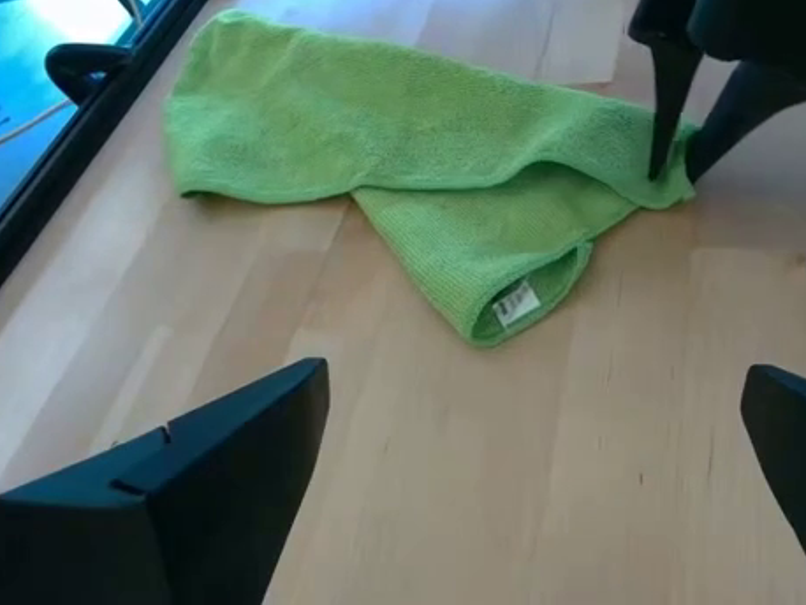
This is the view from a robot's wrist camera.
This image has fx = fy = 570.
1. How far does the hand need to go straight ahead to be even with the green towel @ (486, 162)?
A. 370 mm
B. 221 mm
B
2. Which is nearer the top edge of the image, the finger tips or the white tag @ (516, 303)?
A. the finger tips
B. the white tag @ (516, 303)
B
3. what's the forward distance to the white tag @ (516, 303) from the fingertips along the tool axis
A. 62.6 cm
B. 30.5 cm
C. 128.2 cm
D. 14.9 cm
D
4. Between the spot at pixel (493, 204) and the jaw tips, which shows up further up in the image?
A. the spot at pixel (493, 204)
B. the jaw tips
A
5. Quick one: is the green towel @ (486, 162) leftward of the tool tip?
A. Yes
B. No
A
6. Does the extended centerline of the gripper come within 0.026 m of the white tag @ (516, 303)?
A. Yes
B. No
B
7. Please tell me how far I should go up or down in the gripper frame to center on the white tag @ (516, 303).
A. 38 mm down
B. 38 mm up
A
